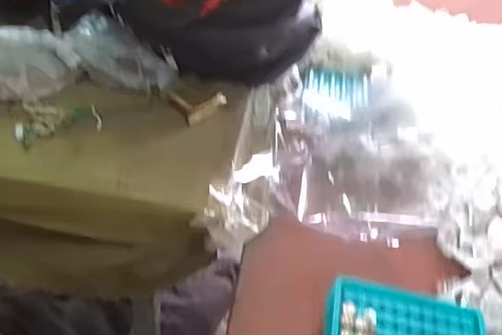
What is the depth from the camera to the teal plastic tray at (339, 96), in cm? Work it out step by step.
Edges: (302, 93), (368, 93)
Actual size across the line of sight ≈ 9.4 cm
Size in the image = 368 - 302 = 66 px
Focal length ≈ 560 px
Distance from the camera = focal length * actual size / size in the image = 560 * 9.4 / 66 = 79.8 cm
